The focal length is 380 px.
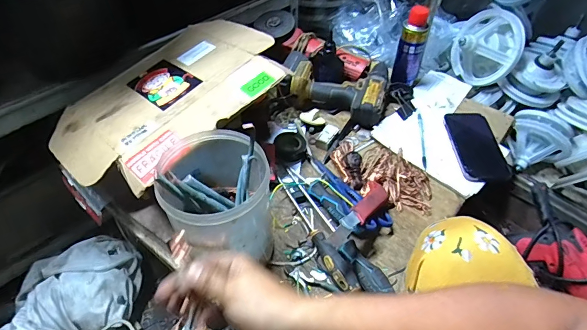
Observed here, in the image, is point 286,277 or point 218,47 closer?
point 286,277

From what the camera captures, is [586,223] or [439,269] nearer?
[439,269]

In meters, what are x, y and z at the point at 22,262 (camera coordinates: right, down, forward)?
(-0.602, 0.216, 0.837)

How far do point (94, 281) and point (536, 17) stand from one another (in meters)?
1.218

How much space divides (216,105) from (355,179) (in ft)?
0.866

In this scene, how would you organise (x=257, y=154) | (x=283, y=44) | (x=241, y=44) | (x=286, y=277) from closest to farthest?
(x=257, y=154) < (x=286, y=277) < (x=241, y=44) < (x=283, y=44)

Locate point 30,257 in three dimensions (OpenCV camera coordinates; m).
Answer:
(-0.589, 0.208, 0.845)

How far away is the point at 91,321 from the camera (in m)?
0.741

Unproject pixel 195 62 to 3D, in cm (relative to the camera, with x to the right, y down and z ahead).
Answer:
(-16.5, -17.3, 63.4)

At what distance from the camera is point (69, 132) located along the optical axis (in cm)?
59.1

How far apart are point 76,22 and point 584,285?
3.261 ft

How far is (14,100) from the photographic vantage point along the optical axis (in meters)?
0.666

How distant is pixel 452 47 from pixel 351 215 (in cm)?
61.3

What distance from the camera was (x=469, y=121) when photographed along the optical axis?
719mm

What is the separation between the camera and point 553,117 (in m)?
0.802

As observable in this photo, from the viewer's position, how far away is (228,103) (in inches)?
21.41

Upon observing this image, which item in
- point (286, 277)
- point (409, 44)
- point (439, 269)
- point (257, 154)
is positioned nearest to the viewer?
point (439, 269)

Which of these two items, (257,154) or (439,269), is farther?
(257,154)

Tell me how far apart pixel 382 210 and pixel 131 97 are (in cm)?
43.6

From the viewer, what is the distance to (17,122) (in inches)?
26.90

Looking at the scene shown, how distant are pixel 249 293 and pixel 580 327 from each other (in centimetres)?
26.1

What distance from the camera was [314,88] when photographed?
75.8cm

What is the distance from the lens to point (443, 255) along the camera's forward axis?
0.391m
